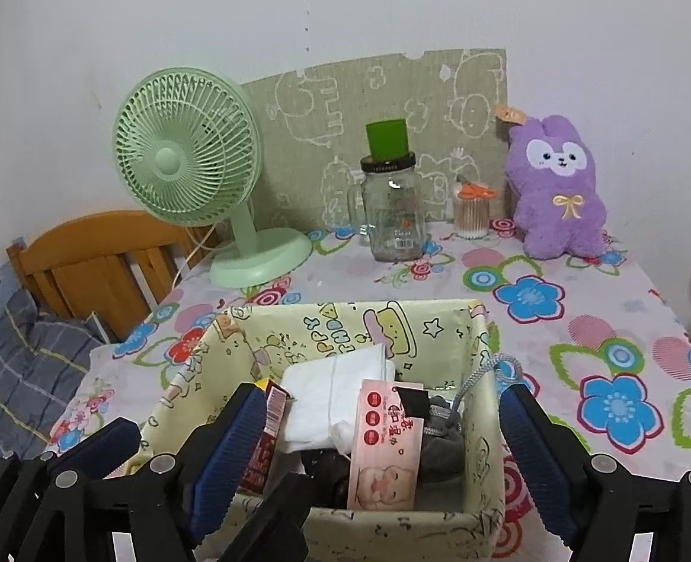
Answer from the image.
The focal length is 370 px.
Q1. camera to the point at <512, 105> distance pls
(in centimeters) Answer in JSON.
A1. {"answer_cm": 47.1}

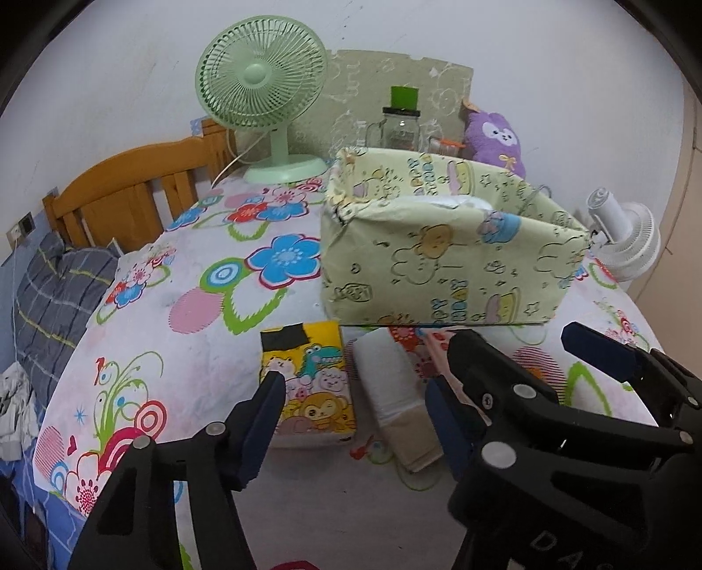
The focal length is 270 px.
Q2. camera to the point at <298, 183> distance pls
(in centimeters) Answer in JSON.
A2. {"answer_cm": 44.2}

